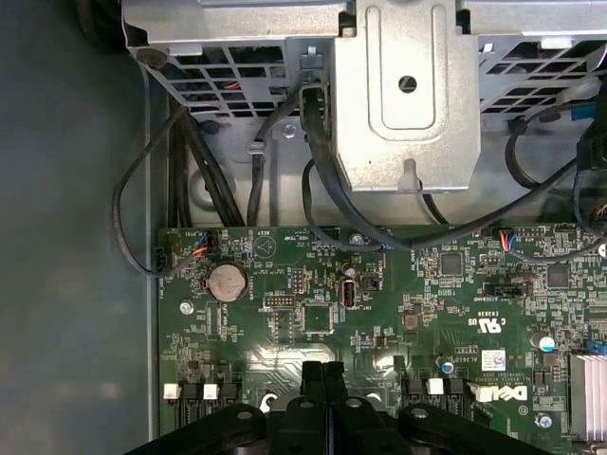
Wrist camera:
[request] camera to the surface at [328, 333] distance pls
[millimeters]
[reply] 206 mm
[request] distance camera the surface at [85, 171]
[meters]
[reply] 0.147 m
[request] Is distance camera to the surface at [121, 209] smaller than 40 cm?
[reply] Yes
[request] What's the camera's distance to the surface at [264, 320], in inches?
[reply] 8.2 in
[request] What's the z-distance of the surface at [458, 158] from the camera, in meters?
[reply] 0.125 m
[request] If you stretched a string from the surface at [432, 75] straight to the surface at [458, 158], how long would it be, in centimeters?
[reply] 2.9 cm
